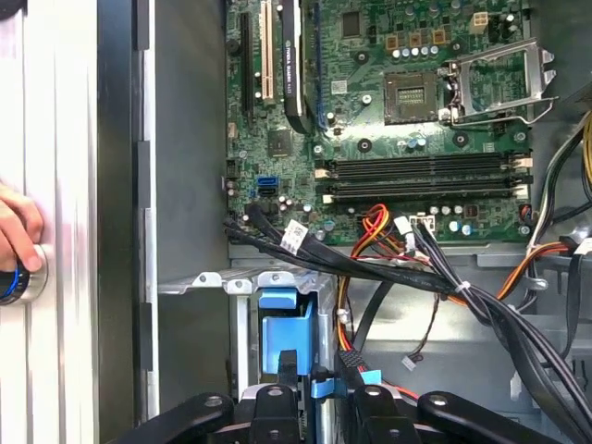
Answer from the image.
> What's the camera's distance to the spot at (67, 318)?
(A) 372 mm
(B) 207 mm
A
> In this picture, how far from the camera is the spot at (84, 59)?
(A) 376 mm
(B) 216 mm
A
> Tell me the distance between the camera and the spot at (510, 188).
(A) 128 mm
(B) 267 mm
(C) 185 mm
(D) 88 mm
B
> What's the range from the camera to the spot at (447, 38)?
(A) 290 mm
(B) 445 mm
A
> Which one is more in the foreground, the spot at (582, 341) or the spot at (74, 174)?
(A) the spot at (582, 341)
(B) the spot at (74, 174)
A
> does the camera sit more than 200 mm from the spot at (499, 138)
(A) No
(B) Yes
B
